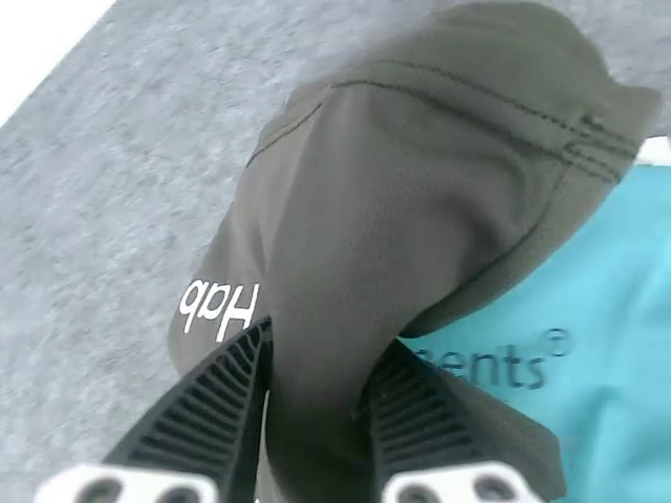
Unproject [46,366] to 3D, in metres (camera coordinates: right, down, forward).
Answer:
(-0.176, 0.067, 0.279)

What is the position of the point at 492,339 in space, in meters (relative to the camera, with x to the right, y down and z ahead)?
(0.062, 0.037, 0.199)

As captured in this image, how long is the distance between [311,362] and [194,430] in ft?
0.100

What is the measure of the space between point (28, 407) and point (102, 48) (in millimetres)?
226

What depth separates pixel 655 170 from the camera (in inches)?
7.95

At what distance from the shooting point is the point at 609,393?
0.614 ft

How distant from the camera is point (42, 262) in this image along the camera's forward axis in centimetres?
29.0

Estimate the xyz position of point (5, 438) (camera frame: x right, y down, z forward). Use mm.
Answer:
(-201, 110, 277)

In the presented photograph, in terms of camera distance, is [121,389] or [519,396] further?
[121,389]

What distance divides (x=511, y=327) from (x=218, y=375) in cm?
13.6

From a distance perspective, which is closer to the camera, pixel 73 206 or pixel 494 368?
pixel 494 368

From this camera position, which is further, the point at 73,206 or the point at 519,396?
the point at 73,206

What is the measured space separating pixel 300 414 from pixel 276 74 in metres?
0.223

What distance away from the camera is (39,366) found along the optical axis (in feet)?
0.919

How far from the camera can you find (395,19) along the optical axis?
271 mm

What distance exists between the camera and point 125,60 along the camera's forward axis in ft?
0.985

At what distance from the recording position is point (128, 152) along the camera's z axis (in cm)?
29.0

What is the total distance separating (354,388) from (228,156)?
203mm

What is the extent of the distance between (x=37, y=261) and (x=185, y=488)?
27.5cm

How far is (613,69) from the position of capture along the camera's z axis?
0.243m

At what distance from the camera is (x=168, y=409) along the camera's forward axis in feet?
0.299
